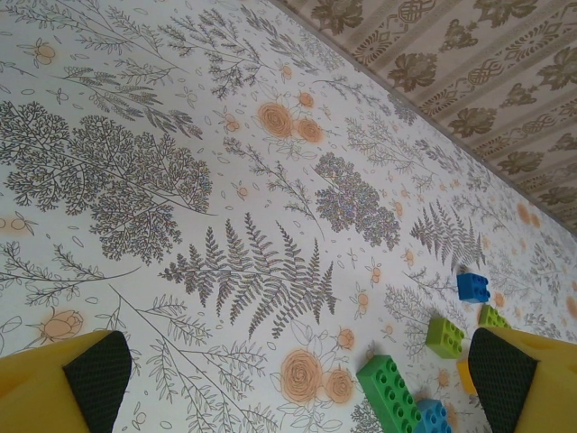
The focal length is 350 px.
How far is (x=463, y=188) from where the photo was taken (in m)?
0.519

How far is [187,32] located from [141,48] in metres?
0.052

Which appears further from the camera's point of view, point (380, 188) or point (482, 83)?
point (482, 83)

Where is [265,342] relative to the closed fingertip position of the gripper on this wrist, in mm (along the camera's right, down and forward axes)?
(-22, 64, 181)

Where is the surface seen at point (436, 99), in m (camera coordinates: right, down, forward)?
(0.223, -0.180, 0.535)

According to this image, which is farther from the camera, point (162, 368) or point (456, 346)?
point (456, 346)

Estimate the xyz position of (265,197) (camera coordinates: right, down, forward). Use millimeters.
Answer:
(-24, -18, 318)

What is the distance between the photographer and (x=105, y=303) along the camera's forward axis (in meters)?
0.223

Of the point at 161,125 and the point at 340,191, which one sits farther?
the point at 340,191

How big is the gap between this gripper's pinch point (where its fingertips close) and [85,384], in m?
0.050

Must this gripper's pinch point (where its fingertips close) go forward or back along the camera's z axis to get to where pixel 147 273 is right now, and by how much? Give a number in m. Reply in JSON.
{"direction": "forward", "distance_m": 0.149}

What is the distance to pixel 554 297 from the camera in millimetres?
576

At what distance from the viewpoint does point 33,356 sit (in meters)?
0.075

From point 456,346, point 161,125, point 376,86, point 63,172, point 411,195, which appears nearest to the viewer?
point 63,172

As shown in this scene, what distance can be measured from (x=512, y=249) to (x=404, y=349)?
12.41 inches

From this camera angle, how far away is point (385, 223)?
398mm

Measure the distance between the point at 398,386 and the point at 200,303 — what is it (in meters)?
0.191

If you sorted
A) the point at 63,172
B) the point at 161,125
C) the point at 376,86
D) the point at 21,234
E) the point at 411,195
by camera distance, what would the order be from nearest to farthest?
the point at 21,234, the point at 63,172, the point at 161,125, the point at 411,195, the point at 376,86

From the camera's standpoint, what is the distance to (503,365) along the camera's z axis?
7.9cm

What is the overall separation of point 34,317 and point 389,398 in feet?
0.901

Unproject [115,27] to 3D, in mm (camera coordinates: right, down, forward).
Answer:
(-145, -157, 288)

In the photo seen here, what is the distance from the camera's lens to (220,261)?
0.275 metres

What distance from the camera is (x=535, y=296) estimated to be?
0.541m

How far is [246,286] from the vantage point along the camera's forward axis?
28.1 centimetres

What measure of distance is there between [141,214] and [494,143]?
57.8 cm

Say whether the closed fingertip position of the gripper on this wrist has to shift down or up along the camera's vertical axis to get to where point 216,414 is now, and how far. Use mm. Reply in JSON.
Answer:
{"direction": "down", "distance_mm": 101}

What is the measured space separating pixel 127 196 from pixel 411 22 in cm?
40.1
